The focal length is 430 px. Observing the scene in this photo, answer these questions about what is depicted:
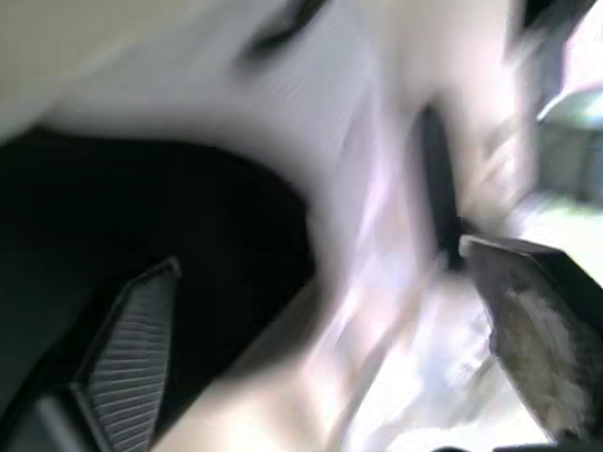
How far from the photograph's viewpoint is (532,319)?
0.075 meters

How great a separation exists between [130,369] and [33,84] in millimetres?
72

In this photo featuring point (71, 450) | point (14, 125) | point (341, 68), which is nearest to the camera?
point (71, 450)

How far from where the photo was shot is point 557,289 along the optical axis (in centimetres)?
6.9

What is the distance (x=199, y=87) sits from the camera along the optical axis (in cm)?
12.7

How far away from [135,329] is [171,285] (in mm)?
29

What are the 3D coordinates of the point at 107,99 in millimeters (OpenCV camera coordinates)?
(-51, -33, 111)

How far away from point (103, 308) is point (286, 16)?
0.116m

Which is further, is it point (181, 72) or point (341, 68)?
point (341, 68)

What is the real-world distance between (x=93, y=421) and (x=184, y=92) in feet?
0.304

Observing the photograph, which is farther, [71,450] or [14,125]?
[14,125]

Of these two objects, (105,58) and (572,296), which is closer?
(572,296)

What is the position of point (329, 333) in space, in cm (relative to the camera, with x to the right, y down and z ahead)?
(1.4, 5.3, 20.7)

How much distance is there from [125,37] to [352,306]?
0.157 meters

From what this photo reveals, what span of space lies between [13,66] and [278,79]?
7.9 cm

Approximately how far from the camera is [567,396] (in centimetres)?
6.8

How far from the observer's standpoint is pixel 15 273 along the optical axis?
0.106 m

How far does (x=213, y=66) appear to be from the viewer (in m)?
0.129

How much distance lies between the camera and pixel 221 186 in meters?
0.138

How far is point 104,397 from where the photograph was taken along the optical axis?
65mm

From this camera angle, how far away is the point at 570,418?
0.220 ft

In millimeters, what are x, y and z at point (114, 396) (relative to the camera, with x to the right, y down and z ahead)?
(-31, 28, 67)

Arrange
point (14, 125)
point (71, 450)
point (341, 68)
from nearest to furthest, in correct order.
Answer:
point (71, 450), point (14, 125), point (341, 68)
